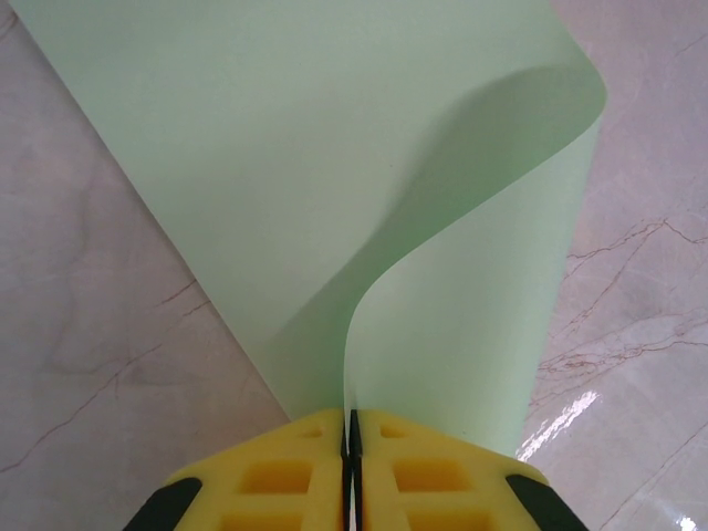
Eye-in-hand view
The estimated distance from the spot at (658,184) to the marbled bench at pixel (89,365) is 0.147 m.
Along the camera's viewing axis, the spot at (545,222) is 0.108 m out.
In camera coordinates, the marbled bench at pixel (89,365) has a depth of 0.077 m.
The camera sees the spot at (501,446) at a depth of 0.111 m.
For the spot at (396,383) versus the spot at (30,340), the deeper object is the spot at (396,383).
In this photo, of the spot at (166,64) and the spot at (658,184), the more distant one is the spot at (658,184).
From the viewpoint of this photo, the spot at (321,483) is 0.061 m away.
